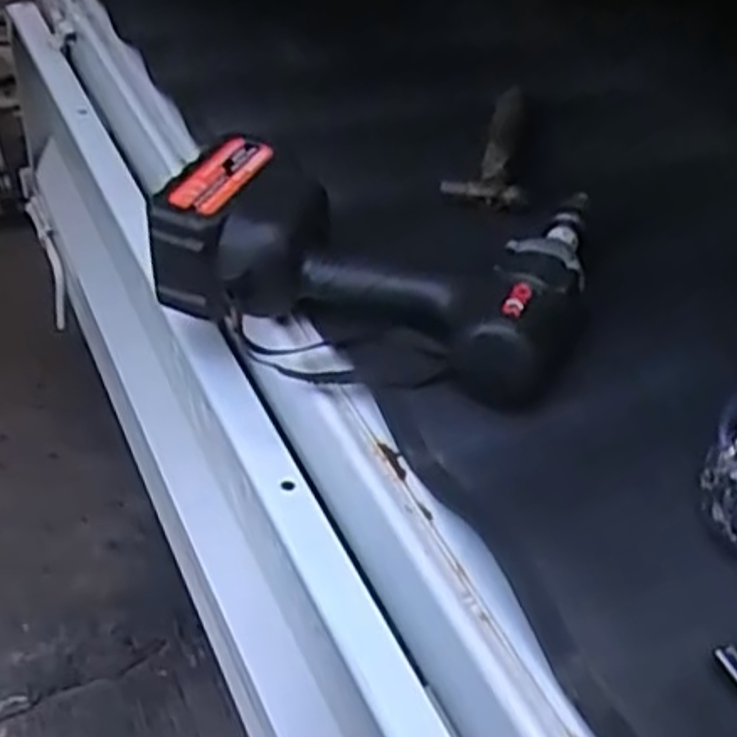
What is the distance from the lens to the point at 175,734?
1186mm

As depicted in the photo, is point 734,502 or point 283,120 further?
point 283,120

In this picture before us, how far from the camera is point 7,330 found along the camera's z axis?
1628 mm

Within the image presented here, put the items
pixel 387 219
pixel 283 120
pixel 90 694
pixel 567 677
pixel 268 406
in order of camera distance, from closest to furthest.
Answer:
pixel 567 677 < pixel 268 406 < pixel 387 219 < pixel 283 120 < pixel 90 694

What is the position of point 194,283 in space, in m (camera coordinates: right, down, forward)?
(-0.103, -0.050, 0.576)

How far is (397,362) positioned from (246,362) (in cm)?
8.9

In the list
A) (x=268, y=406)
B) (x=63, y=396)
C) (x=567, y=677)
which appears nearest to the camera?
(x=567, y=677)

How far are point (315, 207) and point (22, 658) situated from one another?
2.836ft

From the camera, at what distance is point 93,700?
123.0 centimetres

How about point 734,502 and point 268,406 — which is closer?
point 734,502

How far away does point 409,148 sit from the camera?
0.870 metres

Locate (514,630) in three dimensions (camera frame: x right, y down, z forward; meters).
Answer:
(0.069, 0.123, 0.445)

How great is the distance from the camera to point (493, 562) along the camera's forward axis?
18.56 inches

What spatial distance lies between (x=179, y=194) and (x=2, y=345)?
1157 millimetres

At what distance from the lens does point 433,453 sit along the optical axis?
517 millimetres

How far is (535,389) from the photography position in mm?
550

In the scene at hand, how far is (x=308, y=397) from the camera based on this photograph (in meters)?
0.557

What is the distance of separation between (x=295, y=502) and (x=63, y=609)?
32.20 inches

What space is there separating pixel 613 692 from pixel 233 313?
0.990 ft

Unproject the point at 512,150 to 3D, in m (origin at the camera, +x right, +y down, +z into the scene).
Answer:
(0.112, -0.169, 0.741)

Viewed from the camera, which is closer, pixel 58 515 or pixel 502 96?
pixel 502 96

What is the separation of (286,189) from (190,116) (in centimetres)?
26.2

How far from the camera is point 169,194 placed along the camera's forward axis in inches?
22.10
